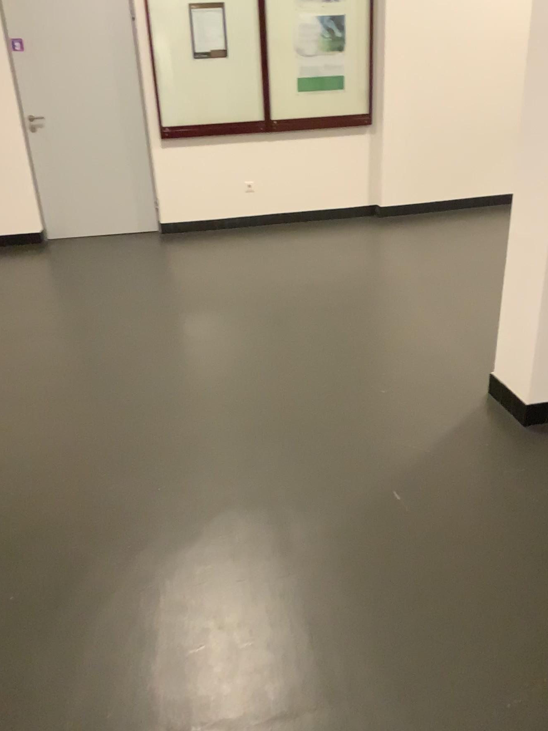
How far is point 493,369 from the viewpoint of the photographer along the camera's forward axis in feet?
9.06

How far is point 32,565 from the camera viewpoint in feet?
6.67

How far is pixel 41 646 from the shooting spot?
5.72 ft

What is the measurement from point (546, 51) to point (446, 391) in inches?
54.4

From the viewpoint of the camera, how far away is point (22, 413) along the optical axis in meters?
2.94

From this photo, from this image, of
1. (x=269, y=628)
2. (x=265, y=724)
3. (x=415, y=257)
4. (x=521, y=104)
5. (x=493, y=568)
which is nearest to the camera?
(x=265, y=724)

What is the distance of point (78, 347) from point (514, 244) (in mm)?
2306

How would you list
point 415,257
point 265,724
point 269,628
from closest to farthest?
point 265,724, point 269,628, point 415,257

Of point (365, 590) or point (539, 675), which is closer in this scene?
point (539, 675)

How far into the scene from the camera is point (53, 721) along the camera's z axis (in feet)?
5.04

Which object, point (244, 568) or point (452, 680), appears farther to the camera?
point (244, 568)

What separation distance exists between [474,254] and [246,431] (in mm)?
2900

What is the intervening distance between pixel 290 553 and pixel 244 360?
1452 millimetres

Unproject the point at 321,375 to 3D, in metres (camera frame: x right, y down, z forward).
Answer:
(0.23, 0.05, 3.12)

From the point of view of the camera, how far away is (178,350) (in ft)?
11.5

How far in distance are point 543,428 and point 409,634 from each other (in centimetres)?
121

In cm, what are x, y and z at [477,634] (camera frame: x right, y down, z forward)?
(53, 70, 171)

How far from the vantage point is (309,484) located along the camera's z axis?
92.4 inches

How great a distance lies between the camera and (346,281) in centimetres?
438

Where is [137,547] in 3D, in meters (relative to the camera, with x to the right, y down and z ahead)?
(-0.43, 0.58, 2.09)

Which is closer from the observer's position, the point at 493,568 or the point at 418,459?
the point at 493,568

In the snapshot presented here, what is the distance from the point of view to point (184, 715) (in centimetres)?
154

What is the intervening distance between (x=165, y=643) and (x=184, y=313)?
253 cm
